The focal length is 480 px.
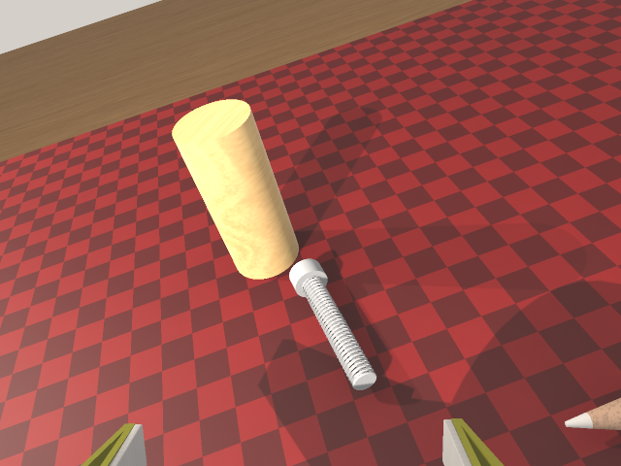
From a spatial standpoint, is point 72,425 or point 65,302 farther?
point 65,302

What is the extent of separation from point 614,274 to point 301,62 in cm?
30.9

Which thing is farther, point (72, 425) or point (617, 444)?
point (72, 425)

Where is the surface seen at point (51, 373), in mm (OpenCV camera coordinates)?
(-121, 65, 225)

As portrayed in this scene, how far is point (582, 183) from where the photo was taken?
0.23m

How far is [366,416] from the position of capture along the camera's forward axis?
0.17 metres

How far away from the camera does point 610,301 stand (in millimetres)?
185

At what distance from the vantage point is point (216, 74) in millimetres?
2618

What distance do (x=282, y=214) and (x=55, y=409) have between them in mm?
131

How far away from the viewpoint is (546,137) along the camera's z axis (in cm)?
26.7

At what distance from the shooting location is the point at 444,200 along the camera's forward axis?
0.25 m

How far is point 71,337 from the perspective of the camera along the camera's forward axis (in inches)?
9.44

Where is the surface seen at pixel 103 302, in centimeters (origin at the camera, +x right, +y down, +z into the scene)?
(-10.8, 3.6, 25.3)

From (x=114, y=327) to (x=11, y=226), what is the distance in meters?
0.15

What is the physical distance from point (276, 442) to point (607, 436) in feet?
0.36

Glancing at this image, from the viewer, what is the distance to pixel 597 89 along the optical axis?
0.29 metres

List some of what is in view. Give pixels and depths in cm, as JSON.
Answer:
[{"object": "cylinder", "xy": [238, 185], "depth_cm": 20.1}, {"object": "bolt", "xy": [332, 322], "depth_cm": 19.4}]

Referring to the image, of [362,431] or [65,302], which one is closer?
[362,431]
